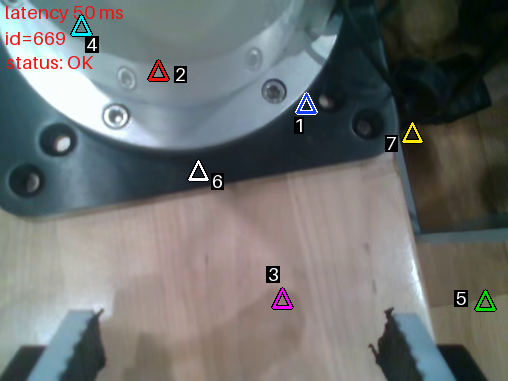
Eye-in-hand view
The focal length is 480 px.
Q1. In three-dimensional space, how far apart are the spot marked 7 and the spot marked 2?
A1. 103.1 cm

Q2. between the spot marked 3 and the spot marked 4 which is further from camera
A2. the spot marked 3

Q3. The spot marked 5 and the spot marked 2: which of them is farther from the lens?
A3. the spot marked 5

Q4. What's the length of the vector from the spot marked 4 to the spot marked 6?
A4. 6.3 cm

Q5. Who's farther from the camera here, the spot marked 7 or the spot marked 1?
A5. the spot marked 7

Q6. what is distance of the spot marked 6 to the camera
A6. 18.3 cm

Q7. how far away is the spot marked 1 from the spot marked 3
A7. 7.6 cm

